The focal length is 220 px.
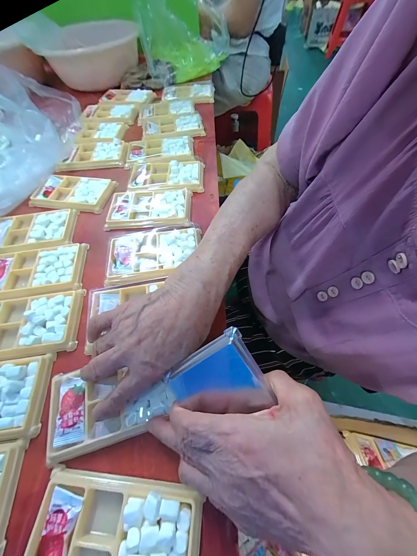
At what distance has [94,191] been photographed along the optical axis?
1.266 feet

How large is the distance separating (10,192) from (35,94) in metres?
0.389

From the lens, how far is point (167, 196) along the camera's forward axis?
14.50 inches

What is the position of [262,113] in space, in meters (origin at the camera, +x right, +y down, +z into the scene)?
(0.274, -0.830, 1.115)

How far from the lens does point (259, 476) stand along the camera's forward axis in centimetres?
13.1

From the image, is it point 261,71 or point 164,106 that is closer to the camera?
point 164,106

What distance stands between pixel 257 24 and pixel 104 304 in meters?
1.111

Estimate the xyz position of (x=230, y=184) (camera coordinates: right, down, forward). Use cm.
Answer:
(11.3, -48.2, 114.6)

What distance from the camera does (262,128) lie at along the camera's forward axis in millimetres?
1191

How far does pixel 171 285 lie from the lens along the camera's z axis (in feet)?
0.677

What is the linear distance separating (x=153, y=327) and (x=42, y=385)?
0.156 metres

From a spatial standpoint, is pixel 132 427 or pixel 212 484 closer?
pixel 212 484

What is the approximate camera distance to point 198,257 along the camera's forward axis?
219 mm

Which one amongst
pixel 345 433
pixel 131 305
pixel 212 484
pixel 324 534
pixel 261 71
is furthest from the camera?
pixel 261 71

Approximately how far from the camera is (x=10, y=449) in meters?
0.205

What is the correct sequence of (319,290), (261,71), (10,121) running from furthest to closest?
(261,71), (10,121), (319,290)

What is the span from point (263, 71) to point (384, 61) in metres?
1.140

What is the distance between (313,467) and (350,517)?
24mm

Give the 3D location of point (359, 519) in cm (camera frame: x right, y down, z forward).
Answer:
(7.7, 12.3, 11.3)

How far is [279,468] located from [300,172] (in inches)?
10.10

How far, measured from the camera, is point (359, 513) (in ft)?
0.374

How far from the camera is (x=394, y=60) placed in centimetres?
14.7
